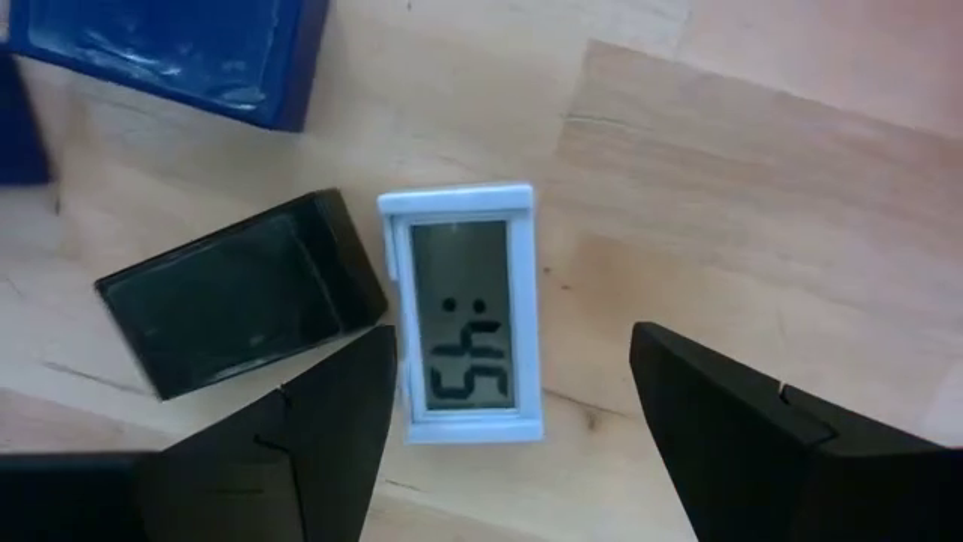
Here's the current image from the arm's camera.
> How far is the black flat block displaced sideways from the gripper fingers in mm? Use a full sentence.
Measured left/right from the fingertips, the black flat block sits 72 mm to the left.
> Please identify which of the blue rectangle and the small white clock is closest to the gripper fingertips. Use a full sentence.
For the blue rectangle versus the small white clock, the item nearer the tool tip is the small white clock.
> How much higher or lower than the tool line is the black flat block, as seen by the wrist camera in mm? Use a full sentence.
The vertical component of the black flat block's offset from the gripper axis, in the wrist image, is 6 mm up.
> What advance is still needed to bring the fingertips level with the black flat block in mm? Use a full sentence.
Along the gripper's pointing direction, the black flat block lies ahead of the fingertips by 11 mm.
